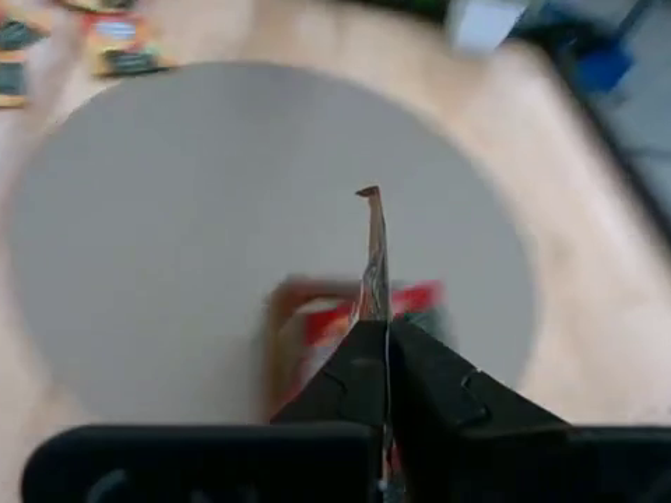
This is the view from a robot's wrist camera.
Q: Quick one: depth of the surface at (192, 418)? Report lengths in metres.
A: 0.233 m
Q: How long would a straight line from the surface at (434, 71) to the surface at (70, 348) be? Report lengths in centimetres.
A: 45.5 cm
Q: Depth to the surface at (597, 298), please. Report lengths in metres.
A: 0.365 m
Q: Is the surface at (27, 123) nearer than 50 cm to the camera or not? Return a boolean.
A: true
